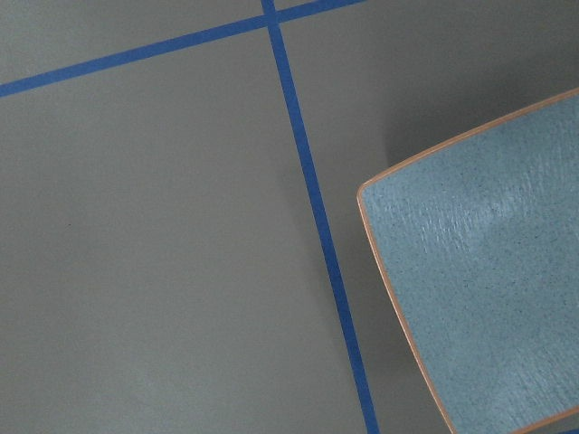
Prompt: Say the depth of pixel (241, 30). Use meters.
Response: 0.346 meters

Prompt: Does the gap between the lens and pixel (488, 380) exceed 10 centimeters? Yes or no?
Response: yes

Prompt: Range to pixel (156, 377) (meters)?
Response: 0.364 meters

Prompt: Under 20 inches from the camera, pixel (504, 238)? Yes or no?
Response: yes

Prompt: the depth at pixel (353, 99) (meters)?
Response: 0.347 meters

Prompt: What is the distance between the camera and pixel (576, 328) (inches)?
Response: 12.4 inches

